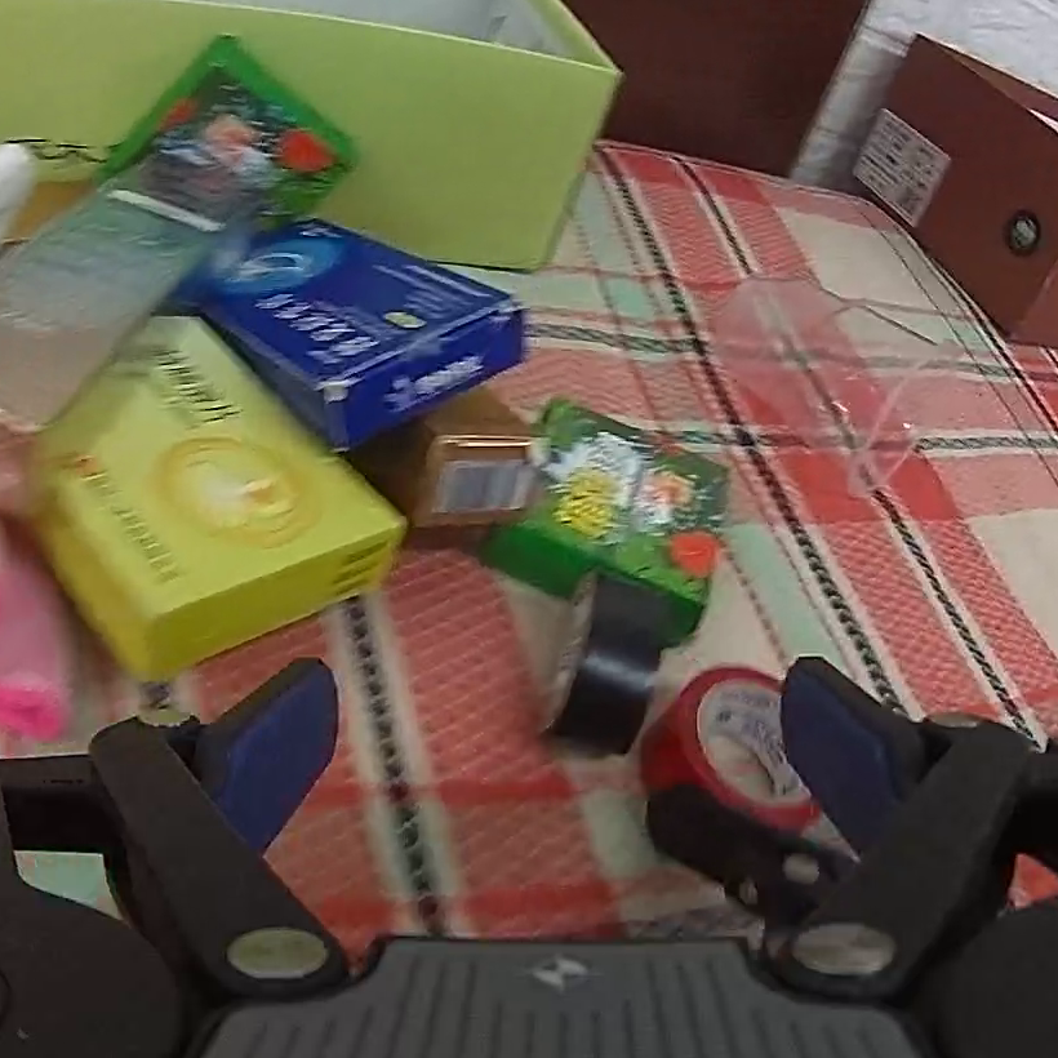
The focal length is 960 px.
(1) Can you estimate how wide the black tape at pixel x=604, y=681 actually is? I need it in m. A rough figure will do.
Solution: Approximately 0.02 m.
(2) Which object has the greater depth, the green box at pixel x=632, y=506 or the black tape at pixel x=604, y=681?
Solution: The green box is farther.
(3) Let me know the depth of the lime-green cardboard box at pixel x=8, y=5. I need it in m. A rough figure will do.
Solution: I'd say 0.23 m.
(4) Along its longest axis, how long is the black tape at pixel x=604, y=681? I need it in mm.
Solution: Approximately 41 mm.
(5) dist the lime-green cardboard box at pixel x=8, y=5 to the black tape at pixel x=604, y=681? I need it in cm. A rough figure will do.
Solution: About 25 cm, straight-line.
